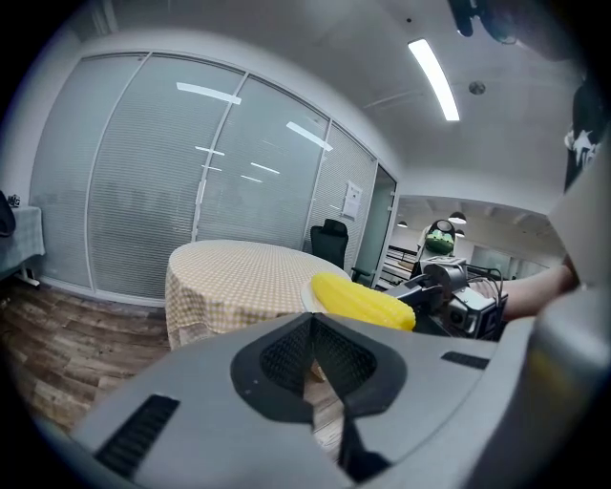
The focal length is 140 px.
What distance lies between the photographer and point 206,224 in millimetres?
1037

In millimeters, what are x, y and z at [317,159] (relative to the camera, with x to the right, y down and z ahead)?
(122, -912, 1421)

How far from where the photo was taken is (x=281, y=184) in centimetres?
129.2

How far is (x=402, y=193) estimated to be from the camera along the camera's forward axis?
2.45 metres

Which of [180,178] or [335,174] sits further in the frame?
[335,174]

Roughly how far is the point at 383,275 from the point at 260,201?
306.3cm

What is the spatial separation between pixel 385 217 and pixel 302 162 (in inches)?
77.97

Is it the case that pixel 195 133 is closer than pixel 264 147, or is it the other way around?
pixel 195 133

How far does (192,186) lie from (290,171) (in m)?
0.88

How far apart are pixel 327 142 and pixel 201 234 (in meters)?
1.58

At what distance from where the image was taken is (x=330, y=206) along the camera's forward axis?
1660 millimetres

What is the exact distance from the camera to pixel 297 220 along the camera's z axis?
4.826ft

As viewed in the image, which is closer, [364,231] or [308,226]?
[308,226]

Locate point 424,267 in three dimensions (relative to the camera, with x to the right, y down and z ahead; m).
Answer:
(0.191, 0.038, 0.193)

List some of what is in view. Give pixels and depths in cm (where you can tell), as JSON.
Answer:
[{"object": "corn", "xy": [363, 298]}, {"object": "glass wall", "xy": [143, 192]}, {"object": "table", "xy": [240, 272], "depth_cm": 53.7}]

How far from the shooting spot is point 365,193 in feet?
6.37

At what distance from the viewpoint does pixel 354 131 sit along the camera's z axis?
1.58m

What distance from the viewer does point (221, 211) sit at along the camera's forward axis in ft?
3.54
